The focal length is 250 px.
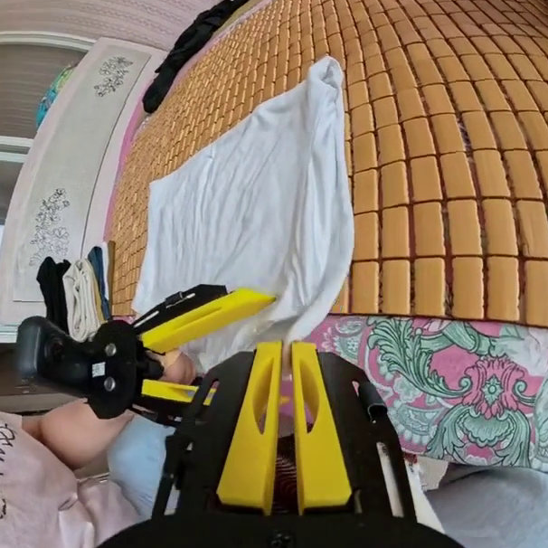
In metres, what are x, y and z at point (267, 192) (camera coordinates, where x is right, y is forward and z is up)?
(-0.007, 0.264, 0.086)

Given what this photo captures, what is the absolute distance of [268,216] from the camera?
255mm

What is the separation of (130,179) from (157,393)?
3.053 ft

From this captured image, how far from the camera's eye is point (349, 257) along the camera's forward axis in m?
0.181

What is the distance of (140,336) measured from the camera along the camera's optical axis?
0.171m

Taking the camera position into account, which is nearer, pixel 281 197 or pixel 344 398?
pixel 344 398

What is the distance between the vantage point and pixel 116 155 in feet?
3.758

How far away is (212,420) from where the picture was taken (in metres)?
0.069

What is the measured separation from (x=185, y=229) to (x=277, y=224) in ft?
0.654

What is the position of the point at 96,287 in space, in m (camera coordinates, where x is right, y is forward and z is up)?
(-0.585, 0.733, -0.010)

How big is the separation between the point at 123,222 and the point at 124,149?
63.6 centimetres

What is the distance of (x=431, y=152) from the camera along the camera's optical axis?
0.152 meters

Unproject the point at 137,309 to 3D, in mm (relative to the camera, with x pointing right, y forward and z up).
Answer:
(-264, 452, -57)

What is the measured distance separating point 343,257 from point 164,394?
0.157 meters

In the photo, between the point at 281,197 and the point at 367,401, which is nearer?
the point at 367,401

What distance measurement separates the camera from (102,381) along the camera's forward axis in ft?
0.505

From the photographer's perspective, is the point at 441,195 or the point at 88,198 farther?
the point at 88,198

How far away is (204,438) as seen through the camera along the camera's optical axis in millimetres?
62

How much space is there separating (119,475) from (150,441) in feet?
0.265

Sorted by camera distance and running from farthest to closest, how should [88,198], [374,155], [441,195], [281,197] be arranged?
[88,198] > [281,197] > [374,155] > [441,195]

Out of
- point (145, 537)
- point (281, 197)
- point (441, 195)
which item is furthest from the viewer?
point (281, 197)

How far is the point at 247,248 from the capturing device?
26.6 cm

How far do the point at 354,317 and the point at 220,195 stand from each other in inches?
9.60
